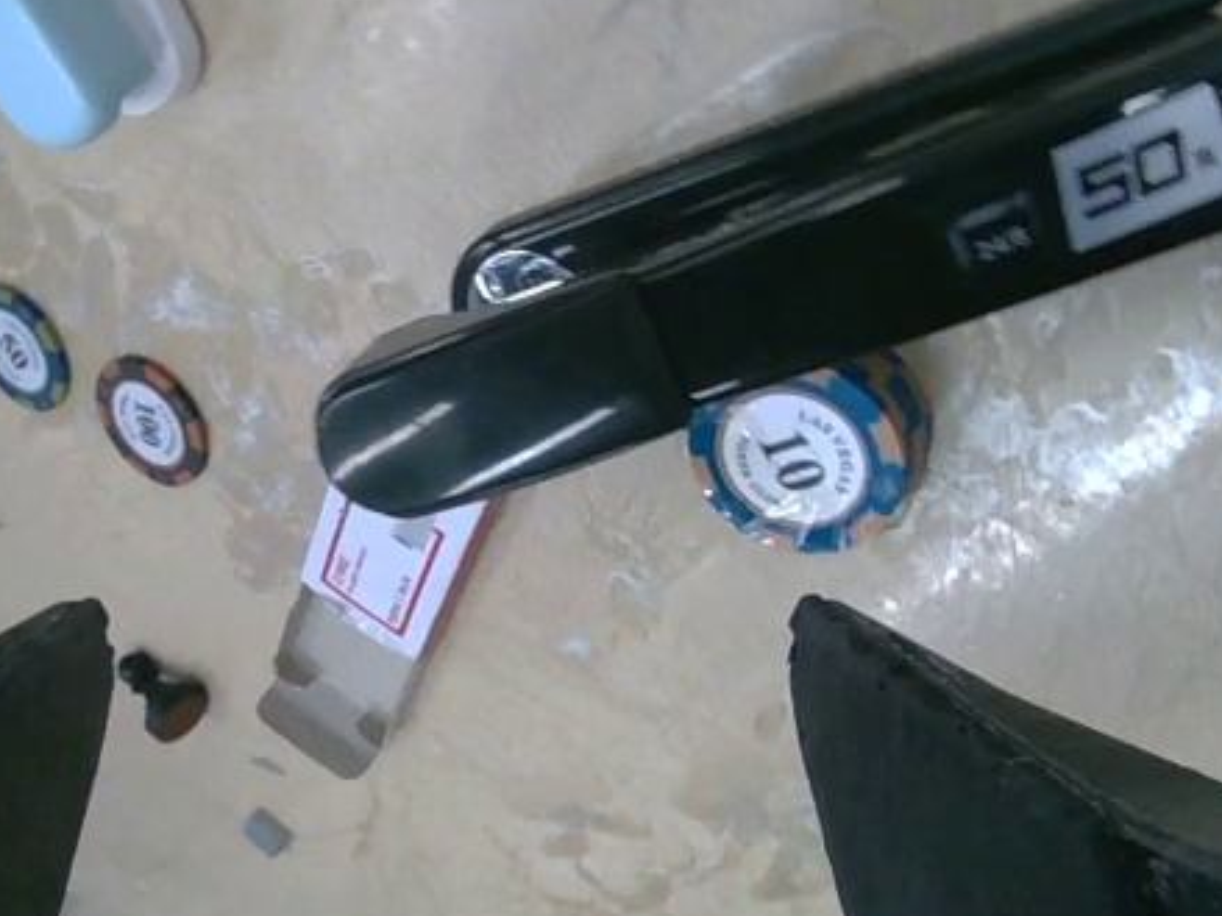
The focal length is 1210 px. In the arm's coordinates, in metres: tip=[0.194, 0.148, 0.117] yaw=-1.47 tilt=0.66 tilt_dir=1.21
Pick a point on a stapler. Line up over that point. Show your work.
Stapler: at (1125, 126)
Going straight down, the gripper lands at: (750, 409)
Offset right in the image: about 0.050 m
Offset up in the image: about 0.062 m
Image right, in the arm's axes = (cos(yaw), sin(yaw)) = (cos(-1.47), sin(-1.47)) = (0.101, -0.995)
Image up, in the arm's axes = (-sin(yaw), cos(yaw)) = (0.995, 0.101)
Move = offset right * image right + offset up * image up = 0.050 * (0.101, -0.995) + 0.062 * (0.995, 0.101) = (0.067, -0.043) m
Target = tip + move = (0.194, 0.148) + (0.067, -0.043) = (0.261, 0.105) m
Distance to move = sqrt(0.067^2 + (-0.043)^2) = 0.080 m
Lined up before the move (within 0.02 m)? 0.080 >= 0.02, so no
